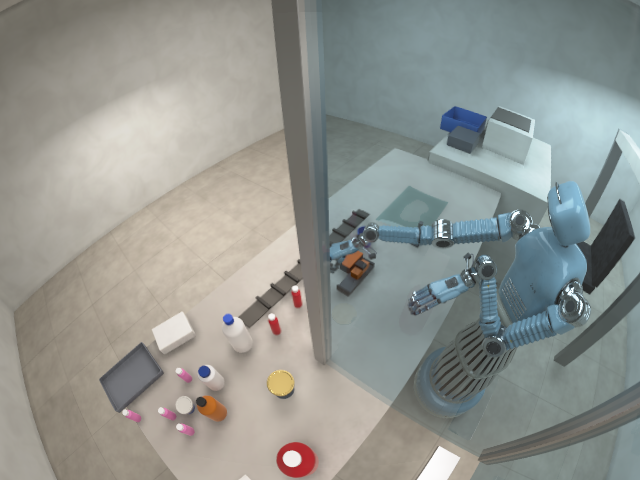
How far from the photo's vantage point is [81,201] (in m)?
2.575

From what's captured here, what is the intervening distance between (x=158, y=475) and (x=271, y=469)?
4.204 feet

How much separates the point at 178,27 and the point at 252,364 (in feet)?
11.922

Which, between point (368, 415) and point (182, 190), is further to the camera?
point (182, 190)

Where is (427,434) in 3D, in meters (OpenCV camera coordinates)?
(0.689, 1.247, 1.486)

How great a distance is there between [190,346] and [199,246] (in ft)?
5.975

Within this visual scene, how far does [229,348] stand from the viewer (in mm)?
1132

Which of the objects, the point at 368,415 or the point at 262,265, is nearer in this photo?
the point at 368,415

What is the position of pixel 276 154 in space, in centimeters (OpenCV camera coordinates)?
(-63.2, -124.3, 407.0)

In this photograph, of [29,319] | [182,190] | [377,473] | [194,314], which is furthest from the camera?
[182,190]

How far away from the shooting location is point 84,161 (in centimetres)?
242.6

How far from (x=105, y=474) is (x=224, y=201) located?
304.2 cm

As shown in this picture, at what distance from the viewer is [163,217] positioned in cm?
316.3

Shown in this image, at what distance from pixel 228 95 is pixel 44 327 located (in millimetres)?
3753

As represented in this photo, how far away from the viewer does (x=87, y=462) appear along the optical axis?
120.3cm

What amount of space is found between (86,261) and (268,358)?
303.0 centimetres

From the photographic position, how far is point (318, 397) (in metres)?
0.980

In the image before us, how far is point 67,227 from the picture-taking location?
252.2 cm

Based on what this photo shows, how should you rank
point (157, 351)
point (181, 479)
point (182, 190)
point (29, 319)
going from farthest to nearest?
point (182, 190) > point (29, 319) > point (157, 351) > point (181, 479)

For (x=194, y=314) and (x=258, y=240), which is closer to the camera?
(x=194, y=314)

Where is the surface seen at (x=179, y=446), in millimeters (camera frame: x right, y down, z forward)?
(-532, 782, 815)

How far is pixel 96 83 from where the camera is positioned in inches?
83.96

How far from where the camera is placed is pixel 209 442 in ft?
2.758
